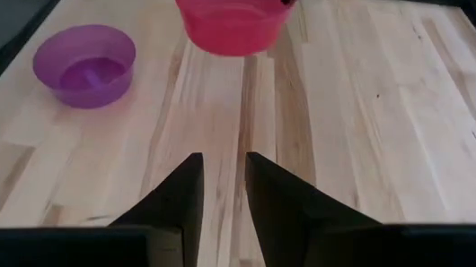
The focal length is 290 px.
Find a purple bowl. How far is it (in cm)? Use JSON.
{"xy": [83, 59], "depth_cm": 40.7}
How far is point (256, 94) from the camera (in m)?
0.393
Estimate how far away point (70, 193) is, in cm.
29.5
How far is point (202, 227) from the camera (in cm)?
28.4
